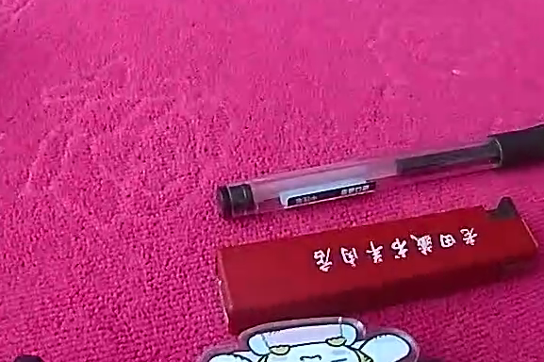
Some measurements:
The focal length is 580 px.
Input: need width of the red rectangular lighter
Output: 0.019 m
